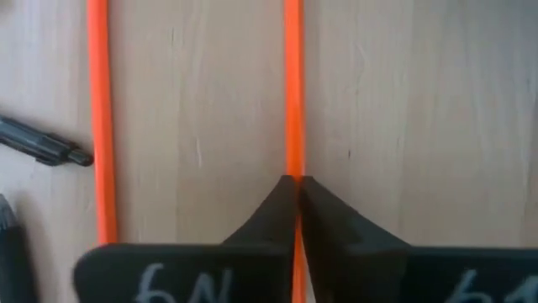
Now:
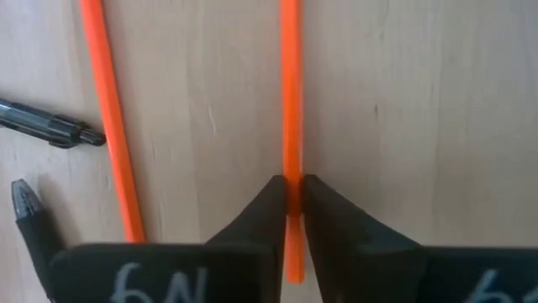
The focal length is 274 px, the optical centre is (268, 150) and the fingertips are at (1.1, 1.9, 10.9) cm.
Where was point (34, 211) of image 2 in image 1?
[7, 227]
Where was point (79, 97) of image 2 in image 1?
[72, 121]
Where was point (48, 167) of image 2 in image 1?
[29, 184]
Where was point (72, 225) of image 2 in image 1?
[44, 244]
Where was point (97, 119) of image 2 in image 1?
[88, 141]
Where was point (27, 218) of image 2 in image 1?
[1, 233]
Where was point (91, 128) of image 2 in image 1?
[81, 148]
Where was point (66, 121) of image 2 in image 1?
[57, 140]
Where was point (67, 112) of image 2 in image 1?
[59, 132]
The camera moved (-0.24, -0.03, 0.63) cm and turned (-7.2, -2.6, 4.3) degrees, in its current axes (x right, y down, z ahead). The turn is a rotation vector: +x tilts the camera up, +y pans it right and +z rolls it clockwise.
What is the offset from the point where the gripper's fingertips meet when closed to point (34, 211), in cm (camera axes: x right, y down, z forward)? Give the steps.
Same point in image 1: (7, 227)
Lens distortion: small
With the camera's turn undone = (7, 227) rotated by (7.2, 2.6, -4.3) degrees = (42, 206)
Disparity in x = 42 − 34 = 8 px, too small to triangulate
Estimated depth ≈ 10.6 cm
Right of the camera ≈ -9.2 cm
Down from the camera ≈ 2.4 cm
Offset = (right, down, depth) − fingertips = (-9.2, 2.4, 10.6) − (1.1, 1.9, 10.9) = (-10.3, 0.5, -0.3) cm
Would closing now pinch that exact spot? no
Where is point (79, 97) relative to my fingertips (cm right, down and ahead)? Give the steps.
Same point in image 1: (72, 121)
Lens distortion: small
With the camera's turn undone = (72, 121) rotated by (7.2, 2.6, -4.3) degrees = (84, 101)
Disparity in x = 84 − 79 = 5 px, too small to triangulate
Estimated depth ≈ 9.4 cm
Right of the camera = (x − centre x) × depth ÷ focal length = (79 − 268) × 9.4 ÷ 274 = -6.5 cm
Down from the camera = (y − centre y) × depth ÷ focal length = (97 − 150) × 9.4 ÷ 274 = -1.8 cm
Offset = (right, down, depth) − fingertips = (-6.5, -1.8, 9.4) − (1.1, 1.9, 10.9) = (-7.6, -3.7, -1.5) cm
Would closing now pinch that exact spot? no
